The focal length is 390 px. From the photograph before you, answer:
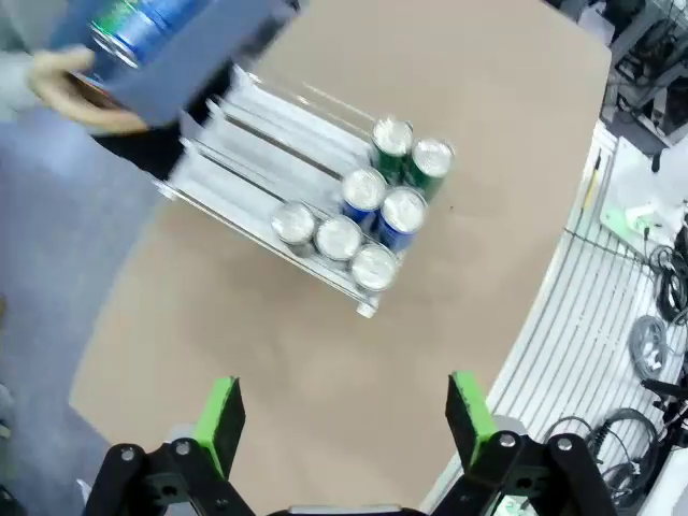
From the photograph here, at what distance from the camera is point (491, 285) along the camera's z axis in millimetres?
563

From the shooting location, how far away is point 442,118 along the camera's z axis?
1.961ft

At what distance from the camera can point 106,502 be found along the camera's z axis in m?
0.066

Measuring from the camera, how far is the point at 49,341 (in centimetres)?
139.8

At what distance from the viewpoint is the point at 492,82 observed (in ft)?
2.002

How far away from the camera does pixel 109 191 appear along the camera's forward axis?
1.512 m

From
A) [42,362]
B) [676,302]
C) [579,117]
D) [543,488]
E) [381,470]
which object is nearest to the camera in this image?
[543,488]

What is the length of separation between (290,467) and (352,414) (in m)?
0.127

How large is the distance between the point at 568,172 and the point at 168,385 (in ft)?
2.480

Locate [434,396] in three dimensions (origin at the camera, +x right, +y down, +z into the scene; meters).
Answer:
(0.132, 0.202, 0.541)

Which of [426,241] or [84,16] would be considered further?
[426,241]

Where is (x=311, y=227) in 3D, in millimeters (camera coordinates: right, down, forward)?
(-40, -38, 449)

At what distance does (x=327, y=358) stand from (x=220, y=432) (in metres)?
0.446

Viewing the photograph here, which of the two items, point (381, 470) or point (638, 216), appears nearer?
point (381, 470)

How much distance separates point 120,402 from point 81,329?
1193mm

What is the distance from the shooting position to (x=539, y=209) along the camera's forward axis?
0.581 metres

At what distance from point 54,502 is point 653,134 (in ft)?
12.211

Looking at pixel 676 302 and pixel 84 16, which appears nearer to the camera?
pixel 84 16

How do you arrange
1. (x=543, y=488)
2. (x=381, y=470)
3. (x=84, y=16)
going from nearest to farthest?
(x=543, y=488), (x=84, y=16), (x=381, y=470)

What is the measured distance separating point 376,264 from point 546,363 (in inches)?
18.73

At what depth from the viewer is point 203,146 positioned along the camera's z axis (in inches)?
22.92

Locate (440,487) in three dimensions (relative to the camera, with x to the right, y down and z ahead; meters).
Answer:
(0.181, 0.436, 0.638)

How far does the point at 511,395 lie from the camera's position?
66.5 cm
